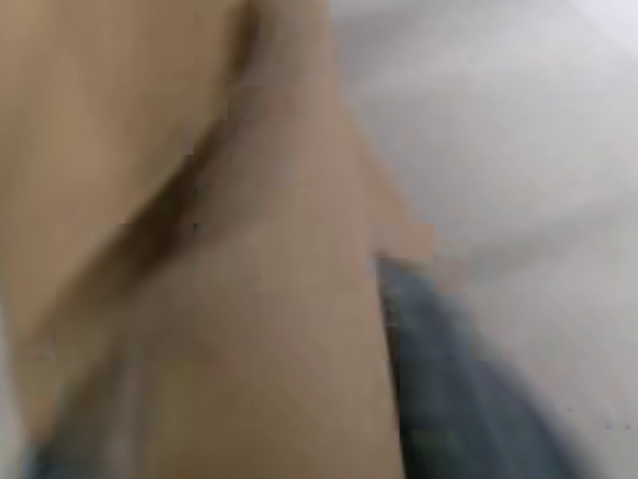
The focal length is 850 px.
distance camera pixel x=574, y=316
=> 220 millimetres
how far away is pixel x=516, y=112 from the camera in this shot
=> 260 millimetres
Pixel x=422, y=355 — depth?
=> 72 millimetres
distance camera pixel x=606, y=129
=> 257 millimetres
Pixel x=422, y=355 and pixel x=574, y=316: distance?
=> 157 millimetres
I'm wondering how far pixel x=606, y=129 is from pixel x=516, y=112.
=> 25 millimetres
